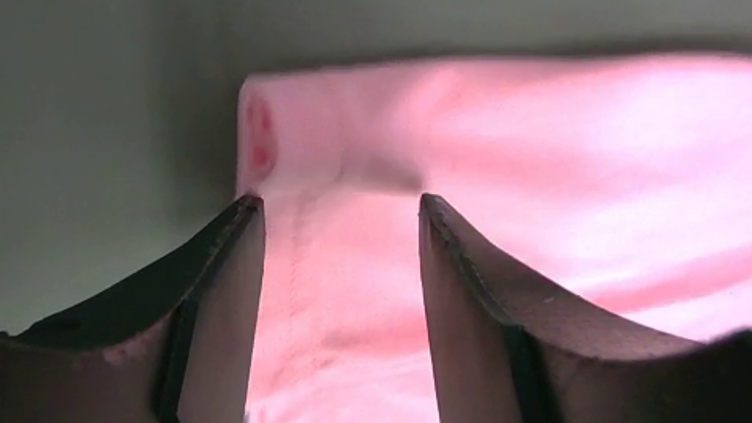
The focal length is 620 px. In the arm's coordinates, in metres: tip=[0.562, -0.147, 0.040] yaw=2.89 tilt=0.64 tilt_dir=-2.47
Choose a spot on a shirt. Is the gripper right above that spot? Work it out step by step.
Shirt: pixel (580, 163)
Going straight down, the gripper lands at: (322, 192)
Offset right in the image ≈ 0.086 m
Offset up in the image ≈ -0.008 m (as if seen from straight overhead; perspective puts the point's pixel above the landing spot)
Image right, in the arm's axes = (cos(yaw), sin(yaw)) = (cos(2.89), sin(2.89)) = (-0.969, 0.249)
Image up, in the arm's axes = (-sin(yaw), cos(yaw)) = (-0.249, -0.969)
Move = offset right × image right + offset up × image up = 0.086 × (-0.969, 0.249) + (-0.008) × (-0.249, -0.969) = (-0.081, 0.029) m
Goal = tip + move = (0.562, -0.147) + (-0.081, 0.029) = (0.481, -0.118) m
Distance to move = √((-0.081)² + 0.029²) = 0.086 m
Lined up (within 0.02 m)? 0.086 ≥ 0.02, so no
